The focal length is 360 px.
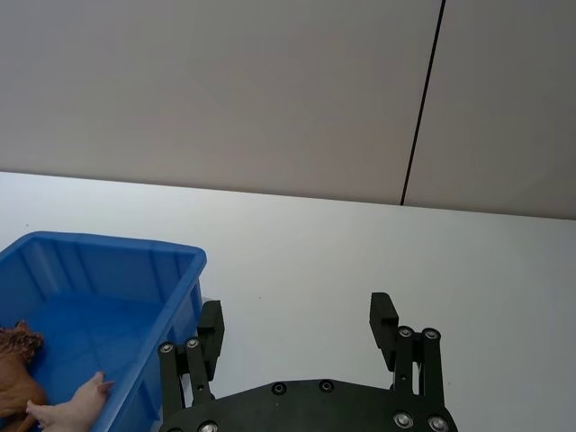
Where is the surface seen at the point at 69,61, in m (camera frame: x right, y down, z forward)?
(-0.304, -0.217, 0.492)

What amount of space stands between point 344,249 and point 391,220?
0.323ft

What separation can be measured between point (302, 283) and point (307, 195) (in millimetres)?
191

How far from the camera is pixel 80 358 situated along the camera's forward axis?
301 mm

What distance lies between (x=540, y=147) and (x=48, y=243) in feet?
1.897

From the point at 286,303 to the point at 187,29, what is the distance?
361 millimetres

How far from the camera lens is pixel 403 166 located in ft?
1.636

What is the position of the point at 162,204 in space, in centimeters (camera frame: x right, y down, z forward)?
(-18.2, -1.7, 51.8)

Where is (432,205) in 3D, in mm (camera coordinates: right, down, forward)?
(216, -16, 525)

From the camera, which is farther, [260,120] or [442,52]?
[260,120]

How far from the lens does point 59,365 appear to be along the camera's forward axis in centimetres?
29.5

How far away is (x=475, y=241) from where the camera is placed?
1.494 ft

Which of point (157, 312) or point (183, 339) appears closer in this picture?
point (183, 339)

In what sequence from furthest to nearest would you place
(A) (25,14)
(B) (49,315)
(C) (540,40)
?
(A) (25,14), (C) (540,40), (B) (49,315)

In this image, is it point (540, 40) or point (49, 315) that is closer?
point (49, 315)

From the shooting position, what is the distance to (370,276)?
0.402 metres

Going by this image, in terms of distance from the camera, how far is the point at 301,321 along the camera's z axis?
348mm

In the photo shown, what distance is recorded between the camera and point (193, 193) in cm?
54.4

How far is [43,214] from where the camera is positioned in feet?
1.605

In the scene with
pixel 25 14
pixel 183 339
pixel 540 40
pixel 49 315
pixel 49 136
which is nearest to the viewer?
pixel 183 339

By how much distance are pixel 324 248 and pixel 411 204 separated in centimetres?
17.6

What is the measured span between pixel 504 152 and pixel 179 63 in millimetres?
449

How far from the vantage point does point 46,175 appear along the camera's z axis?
0.598 metres
